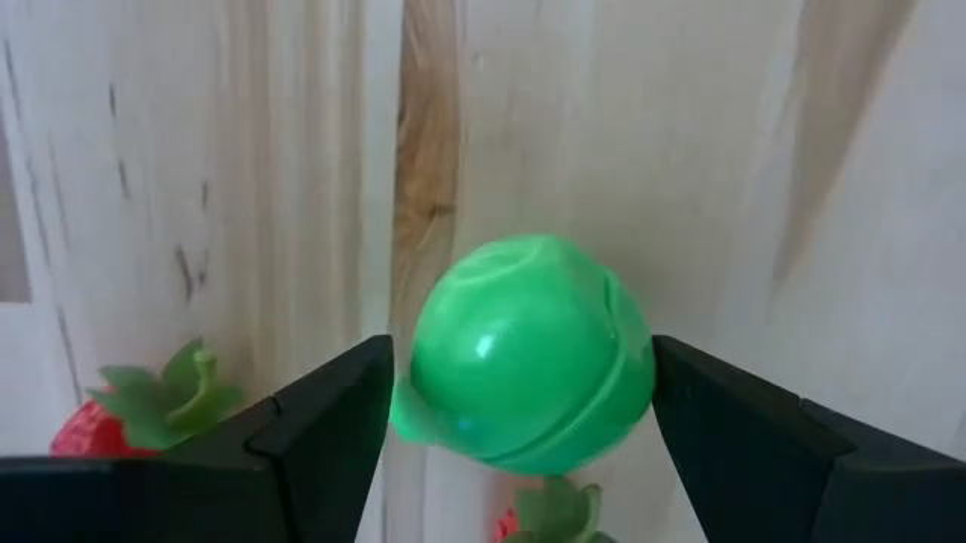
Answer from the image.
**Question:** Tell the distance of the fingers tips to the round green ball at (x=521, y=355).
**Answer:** Around 0.9in, I'd say.

